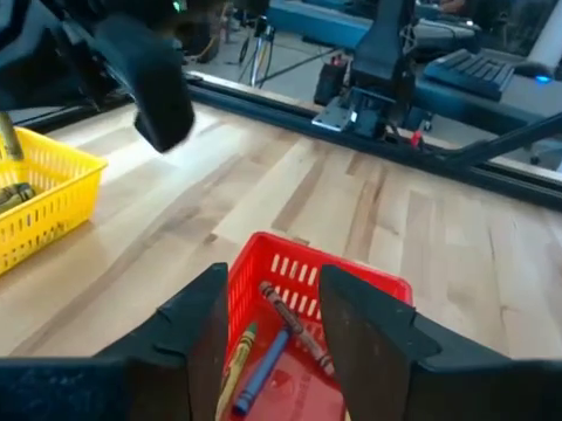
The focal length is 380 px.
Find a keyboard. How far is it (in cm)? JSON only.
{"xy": [465, 70], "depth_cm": 81.3}
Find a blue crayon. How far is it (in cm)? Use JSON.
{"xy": [267, 360], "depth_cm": 24.3}
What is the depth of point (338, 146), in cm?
59.1
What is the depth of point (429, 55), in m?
0.956
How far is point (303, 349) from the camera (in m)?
0.261
